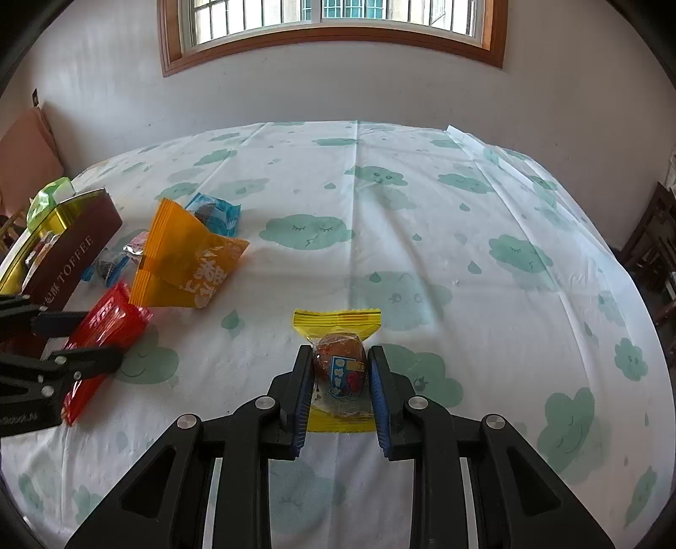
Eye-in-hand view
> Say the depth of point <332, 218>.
20.7 cm.
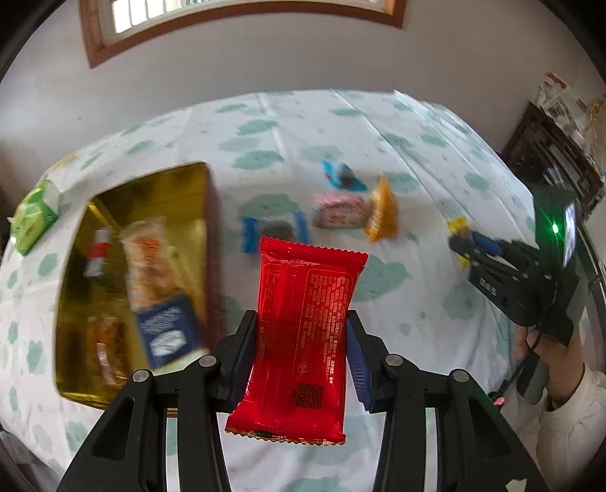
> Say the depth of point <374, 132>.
35.2 cm.
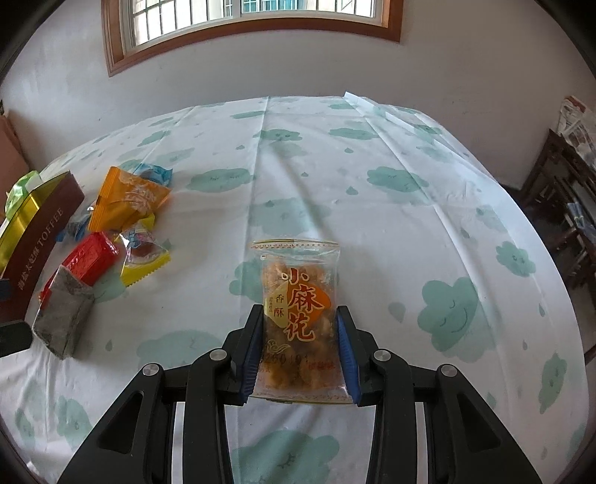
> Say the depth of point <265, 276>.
12.3 cm.
